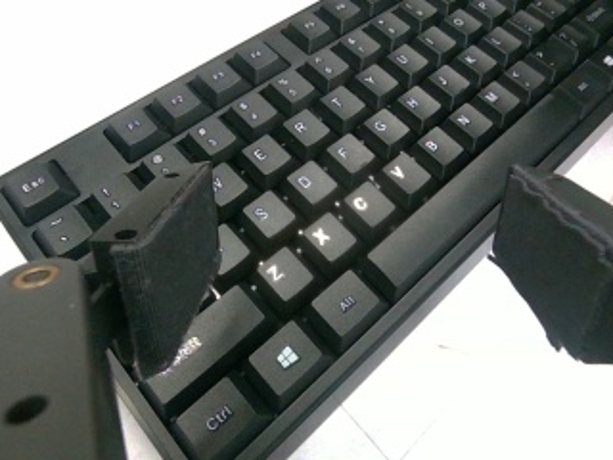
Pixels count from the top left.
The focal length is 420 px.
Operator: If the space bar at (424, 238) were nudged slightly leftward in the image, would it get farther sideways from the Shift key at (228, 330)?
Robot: no
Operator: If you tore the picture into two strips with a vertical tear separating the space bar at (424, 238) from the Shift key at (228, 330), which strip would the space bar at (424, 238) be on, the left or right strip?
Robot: right
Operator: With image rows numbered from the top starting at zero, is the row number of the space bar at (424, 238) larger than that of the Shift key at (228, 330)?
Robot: no
